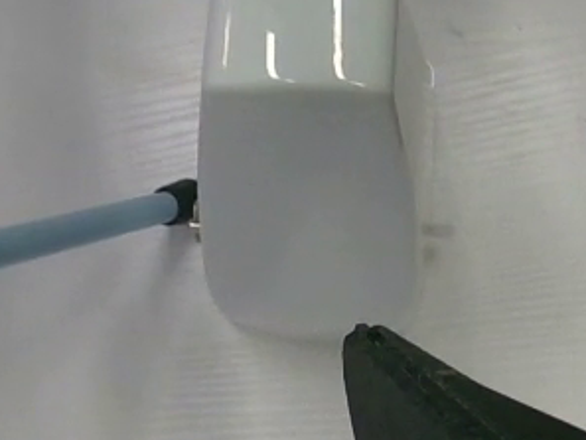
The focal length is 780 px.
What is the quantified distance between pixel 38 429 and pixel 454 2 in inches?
10.71

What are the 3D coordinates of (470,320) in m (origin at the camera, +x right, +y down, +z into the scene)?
(0.074, 0.043, 0.342)

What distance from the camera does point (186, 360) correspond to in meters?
0.344

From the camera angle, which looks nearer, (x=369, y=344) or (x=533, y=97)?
(x=369, y=344)

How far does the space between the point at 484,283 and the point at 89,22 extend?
0.728ft

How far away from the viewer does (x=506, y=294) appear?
0.343 meters

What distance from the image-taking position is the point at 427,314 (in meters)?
0.343

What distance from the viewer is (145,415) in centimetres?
34.0

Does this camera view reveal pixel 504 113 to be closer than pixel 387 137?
No

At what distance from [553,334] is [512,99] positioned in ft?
0.337

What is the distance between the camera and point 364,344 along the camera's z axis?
0.467 ft

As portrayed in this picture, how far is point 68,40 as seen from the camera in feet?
1.230

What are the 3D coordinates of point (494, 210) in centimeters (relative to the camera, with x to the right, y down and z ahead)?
(8.5, -0.4, 35.0)

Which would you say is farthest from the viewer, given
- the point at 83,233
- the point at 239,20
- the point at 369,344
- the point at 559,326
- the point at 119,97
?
the point at 119,97

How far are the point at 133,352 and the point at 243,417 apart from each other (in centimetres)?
5.8

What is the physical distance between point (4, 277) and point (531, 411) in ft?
0.987

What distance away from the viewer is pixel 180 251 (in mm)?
353

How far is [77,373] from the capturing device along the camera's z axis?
34.4 centimetres

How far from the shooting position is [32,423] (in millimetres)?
341

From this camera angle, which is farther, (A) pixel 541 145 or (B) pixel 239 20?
(A) pixel 541 145

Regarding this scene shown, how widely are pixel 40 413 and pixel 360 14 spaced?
0.851 feet

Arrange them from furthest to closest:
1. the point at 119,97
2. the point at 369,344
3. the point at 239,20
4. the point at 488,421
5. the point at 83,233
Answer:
the point at 119,97
the point at 83,233
the point at 239,20
the point at 369,344
the point at 488,421

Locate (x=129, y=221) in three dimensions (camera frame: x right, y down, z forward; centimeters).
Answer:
(-6.4, 0.1, 29.9)
